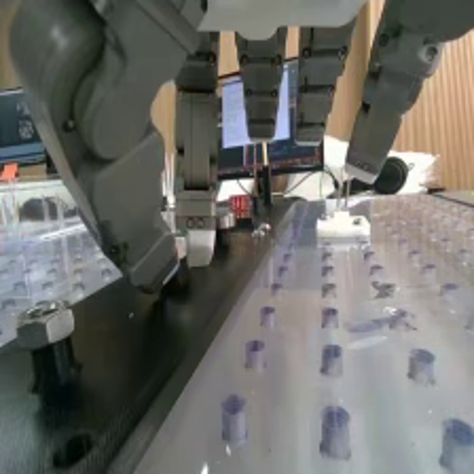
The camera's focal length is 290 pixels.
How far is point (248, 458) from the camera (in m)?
0.06
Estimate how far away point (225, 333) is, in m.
0.11
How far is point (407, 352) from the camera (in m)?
0.09
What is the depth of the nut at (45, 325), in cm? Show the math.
True size ≈ 1.1 cm
Edges: (45, 303), (45, 345)
Apparent size = 345 − 303 = 42 px
Distance = focal length × true size ÷ apparent size = 290 × 1.1 ÷ 42 = 7.6 cm
